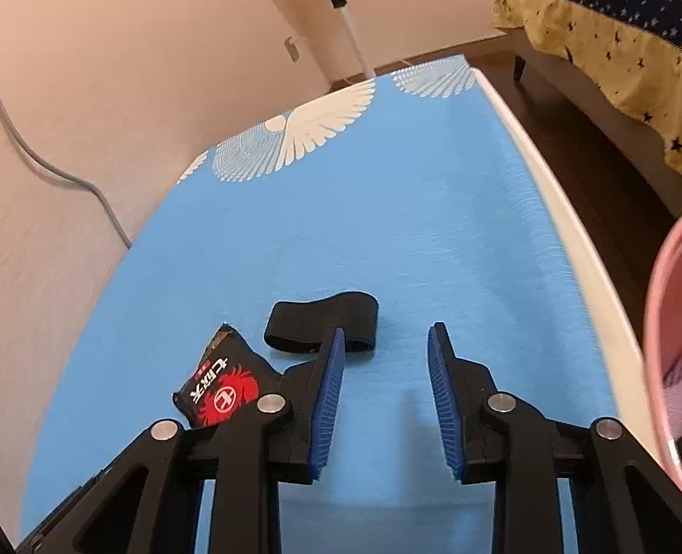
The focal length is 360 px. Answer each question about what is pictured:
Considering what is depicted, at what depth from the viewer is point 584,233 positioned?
169 millimetres

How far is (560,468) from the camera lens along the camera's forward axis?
0.200ft

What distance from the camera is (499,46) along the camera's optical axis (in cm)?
115.6

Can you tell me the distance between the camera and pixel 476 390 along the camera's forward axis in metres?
0.08

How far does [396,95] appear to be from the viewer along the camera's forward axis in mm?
388

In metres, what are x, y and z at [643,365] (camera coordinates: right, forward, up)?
(0.132, 0.115, -0.044)

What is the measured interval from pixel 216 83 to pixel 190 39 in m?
0.12

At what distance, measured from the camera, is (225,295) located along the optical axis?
274mm

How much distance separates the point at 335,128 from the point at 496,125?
0.673 feet

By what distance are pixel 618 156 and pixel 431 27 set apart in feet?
3.13

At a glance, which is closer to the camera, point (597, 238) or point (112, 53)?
point (112, 53)

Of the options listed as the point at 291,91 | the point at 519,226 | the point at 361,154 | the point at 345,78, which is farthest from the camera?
the point at 345,78

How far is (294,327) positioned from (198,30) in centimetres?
74.2

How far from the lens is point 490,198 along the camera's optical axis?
207 mm

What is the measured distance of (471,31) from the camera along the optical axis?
1141 mm

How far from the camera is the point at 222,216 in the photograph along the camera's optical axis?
0.37 metres

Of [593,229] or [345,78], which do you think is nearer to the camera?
[593,229]

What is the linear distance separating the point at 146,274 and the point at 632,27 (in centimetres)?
65.5

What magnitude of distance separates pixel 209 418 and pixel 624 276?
62.5 centimetres

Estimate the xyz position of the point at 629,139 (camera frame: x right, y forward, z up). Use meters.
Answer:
(0.432, 0.386, 0.202)

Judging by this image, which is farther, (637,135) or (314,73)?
(314,73)

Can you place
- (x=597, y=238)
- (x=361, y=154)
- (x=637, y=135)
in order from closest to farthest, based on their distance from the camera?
(x=361, y=154)
(x=637, y=135)
(x=597, y=238)

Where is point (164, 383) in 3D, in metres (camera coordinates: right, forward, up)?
(-0.133, 0.239, -0.080)
